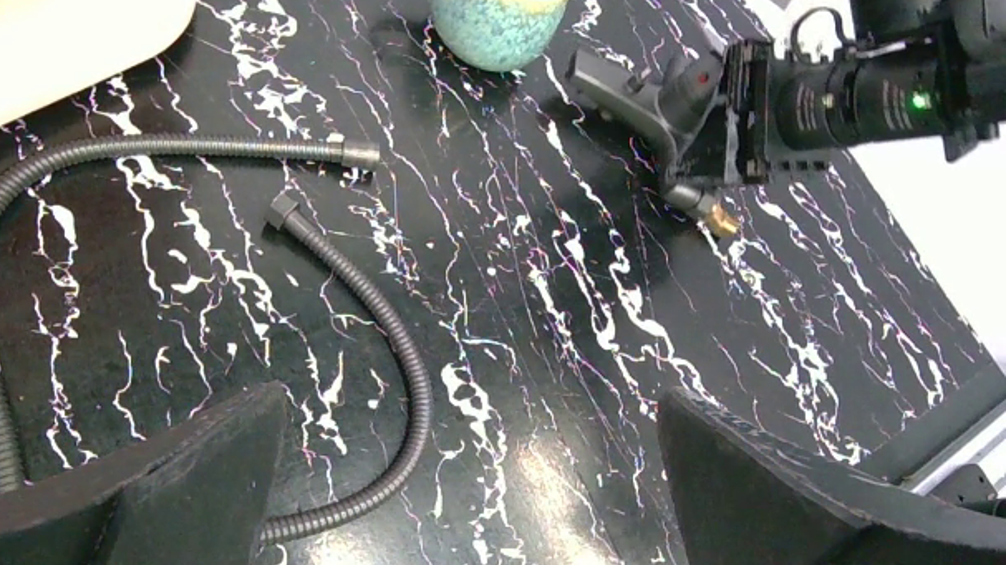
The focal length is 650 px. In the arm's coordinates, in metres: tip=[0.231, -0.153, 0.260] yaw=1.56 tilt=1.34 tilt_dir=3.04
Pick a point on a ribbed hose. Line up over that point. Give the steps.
Ribbed hose: pixel (304, 524)
Spot straight below the gripper: (311, 534)
Gap right in the image ~ -0.005 m
Gap up in the image ~ 0.005 m
Image right, in the arm's axes = (cos(yaw), sin(yaw)) = (cos(1.56), sin(1.56)) = (0.011, 1.000)
Image up, in the arm's axes = (-sin(yaw), cos(yaw)) = (-1.000, 0.011)
Move = gap right * image right + gap up * image up = -0.005 * (0.011, 1.000) + 0.005 * (-1.000, 0.011) = (-0.005, -0.005) m
Goal = tip + move = (0.231, -0.153) + (-0.005, -0.005) = (0.226, -0.158) m
Length of the move = sqrt((-0.005)**2 + (-0.005)**2) = 0.007 m
Lined up before moving (within 0.02 m)? 0.007 < 0.02, so yes
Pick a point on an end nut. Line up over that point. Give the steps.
End nut: pixel (285, 202)
Spot straight below the gripper: (311, 534)
Gap right in the image ~ -0.042 m
Gap up in the image ~ 0.199 m
Image right, in the arm's axes = (cos(yaw), sin(yaw)) = (cos(1.56), sin(1.56)) = (0.011, 1.000)
Image up, in the arm's axes = (-sin(yaw), cos(yaw)) = (-1.000, 0.011)
Move = gap right * image right + gap up * image up = -0.042 * (0.011, 1.000) + 0.199 * (-1.000, 0.011) = (-0.199, -0.040) m
Goal = tip + move = (0.231, -0.153) + (-0.199, -0.040) = (0.032, -0.193) m
Length of the move = sqrt((-0.199)**2 + (-0.040)**2) = 0.203 m
Lined up before moving (within 0.02 m)? 0.203 >= 0.02, so no
